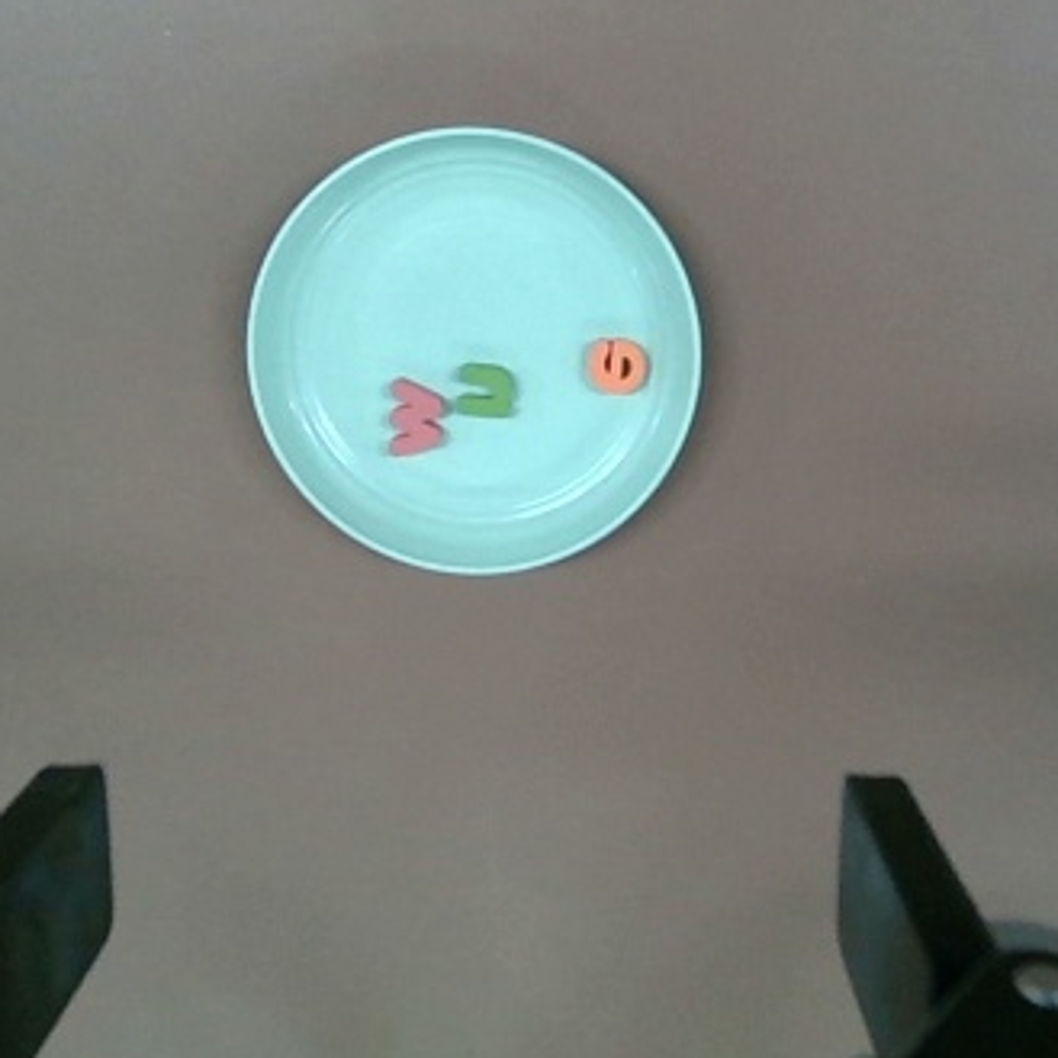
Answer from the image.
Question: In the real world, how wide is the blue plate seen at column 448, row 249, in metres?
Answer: My estimate is 0.198 m.

